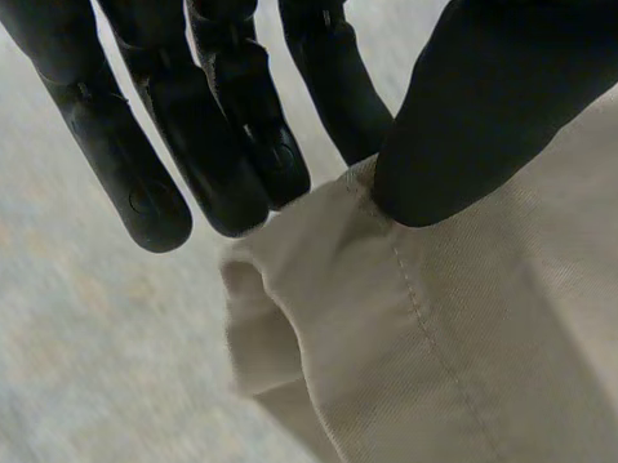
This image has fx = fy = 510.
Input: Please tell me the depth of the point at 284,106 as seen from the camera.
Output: Estimated at 67.7 cm.
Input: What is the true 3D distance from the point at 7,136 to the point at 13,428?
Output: About 35.3 cm, straight-line.
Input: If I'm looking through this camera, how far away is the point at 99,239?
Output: 61.6 cm.
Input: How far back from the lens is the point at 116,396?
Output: Roughly 59.6 cm from the viewpoint.
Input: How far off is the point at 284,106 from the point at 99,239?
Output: roughly 29.2 cm
